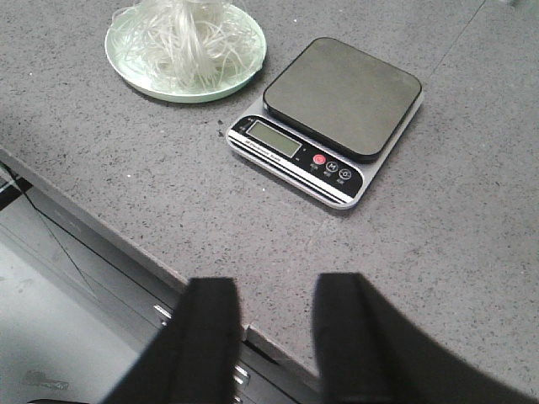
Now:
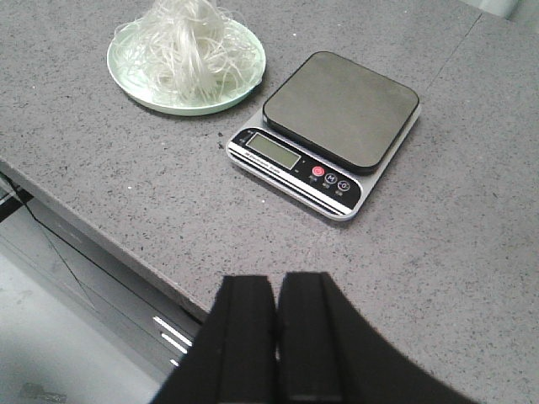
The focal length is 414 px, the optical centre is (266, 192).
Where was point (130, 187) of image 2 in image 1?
[129, 175]
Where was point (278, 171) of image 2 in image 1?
[278, 159]
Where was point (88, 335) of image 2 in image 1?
[89, 323]
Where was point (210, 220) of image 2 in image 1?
[210, 209]
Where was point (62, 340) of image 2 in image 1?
[64, 328]
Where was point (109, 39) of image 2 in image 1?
[107, 25]
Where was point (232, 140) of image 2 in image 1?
[232, 127]
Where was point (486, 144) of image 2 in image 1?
[489, 132]
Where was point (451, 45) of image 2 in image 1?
[455, 32]
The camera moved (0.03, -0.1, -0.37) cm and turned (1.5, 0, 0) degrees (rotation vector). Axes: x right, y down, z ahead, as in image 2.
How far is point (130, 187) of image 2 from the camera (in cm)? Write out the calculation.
In image 1: (129, 175)
Lens distortion: small
With the camera's turn undone = (129, 175) rotated by (-1.5, 0, 0) degrees = (129, 186)
Shift in x = 129 - 130 = -1 px, too small to triangulate
Depth by eye ≈ 40.2 cm
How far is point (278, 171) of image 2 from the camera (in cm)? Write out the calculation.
In image 1: (278, 159)
Lens distortion: small
With the camera's turn undone = (278, 159) rotated by (-1.5, 0, 0) degrees = (278, 170)
Shift in y = 170 - 171 = -1 px, too small to triangulate
Depth by eye ≈ 40.4 cm
